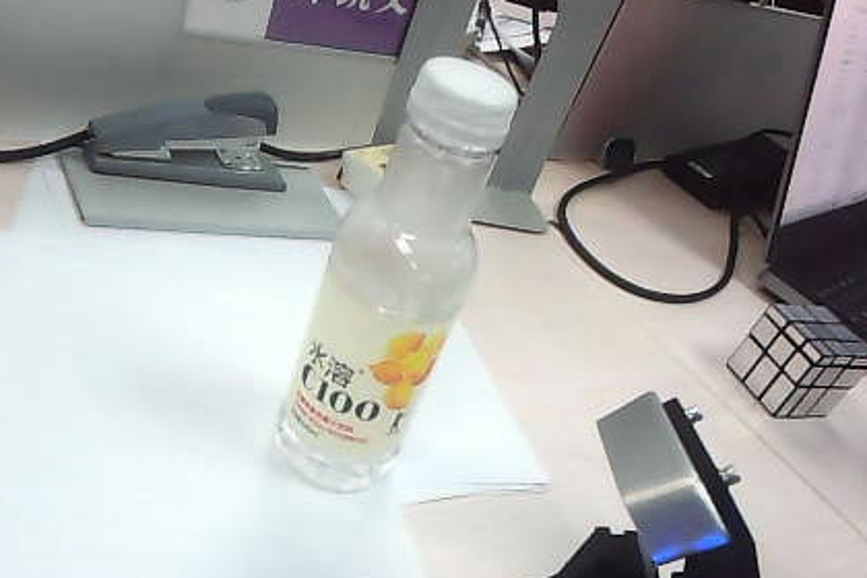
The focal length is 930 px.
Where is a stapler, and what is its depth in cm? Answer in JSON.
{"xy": [184, 141], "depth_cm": 61.6}
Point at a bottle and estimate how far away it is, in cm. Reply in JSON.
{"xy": [401, 267], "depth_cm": 38.7}
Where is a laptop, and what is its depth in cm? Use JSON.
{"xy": [851, 254], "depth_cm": 88.8}
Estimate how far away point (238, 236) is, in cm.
60.7
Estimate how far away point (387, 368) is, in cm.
41.4
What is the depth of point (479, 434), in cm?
53.6
